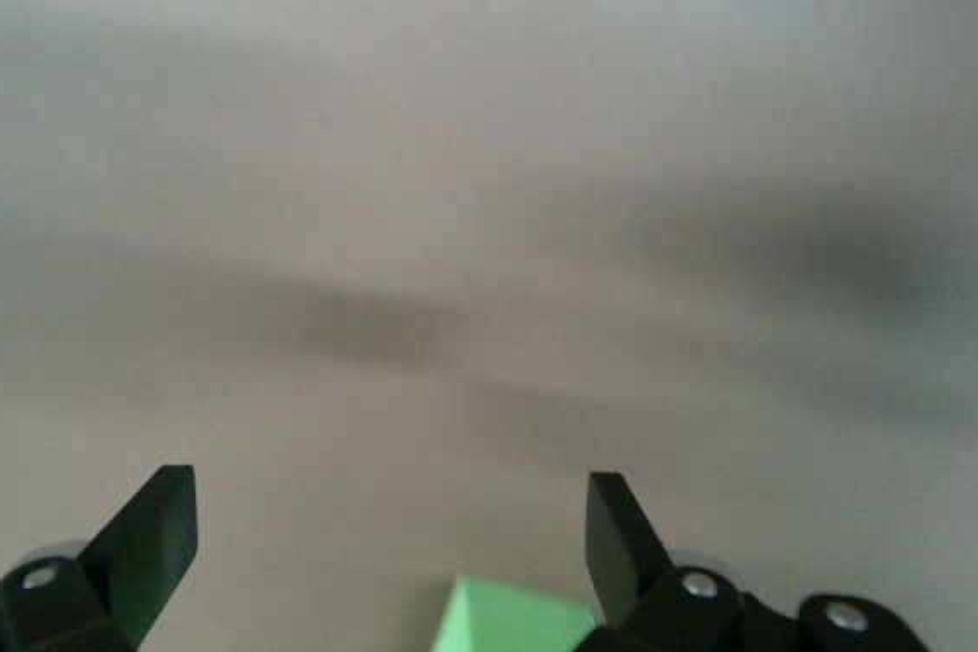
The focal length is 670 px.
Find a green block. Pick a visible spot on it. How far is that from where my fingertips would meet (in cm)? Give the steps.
Where the fingertips would meet: at (392, 504), depth ≈ 16.4 cm
Green block: at (491, 618), depth ≈ 26.9 cm
Forward = object depth - fingertip depth = 26.9 - 16.4 = 10.5 cm
Right of the fingertips ≈ 3.4 cm
Down from the fingertips ≈ 8.7 cm
Straight-line distance = sqrt(forward^2 + right^2 + down^2) = sqrt(10.5^2 + 3.4^2 + 8.7^2) = 14.1 cm
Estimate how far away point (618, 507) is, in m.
0.131
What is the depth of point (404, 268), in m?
0.247
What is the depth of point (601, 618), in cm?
28.8
